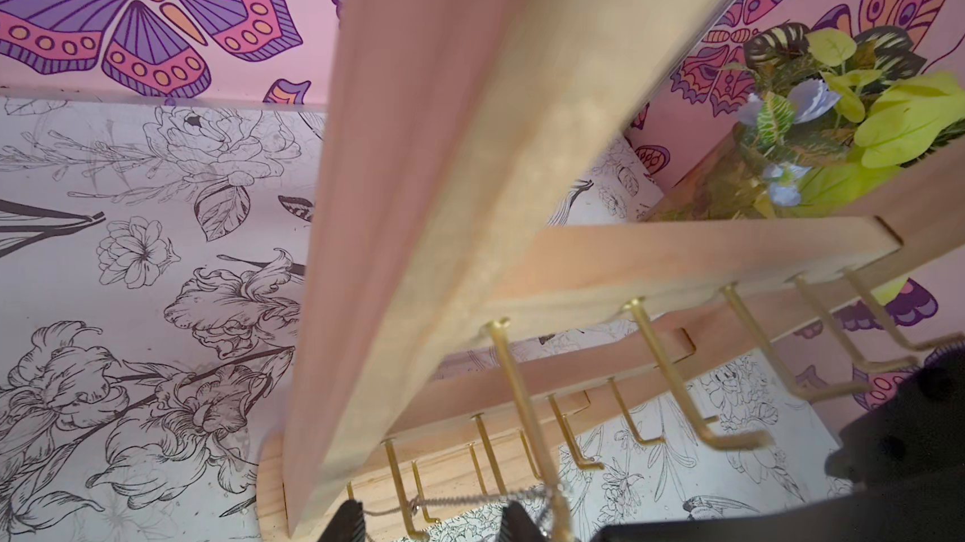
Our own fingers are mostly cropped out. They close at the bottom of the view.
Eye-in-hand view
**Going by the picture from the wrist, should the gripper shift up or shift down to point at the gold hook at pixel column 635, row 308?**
up

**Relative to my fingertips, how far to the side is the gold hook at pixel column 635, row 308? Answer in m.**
0.047 to the right

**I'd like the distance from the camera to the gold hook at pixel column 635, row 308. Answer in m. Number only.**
0.089

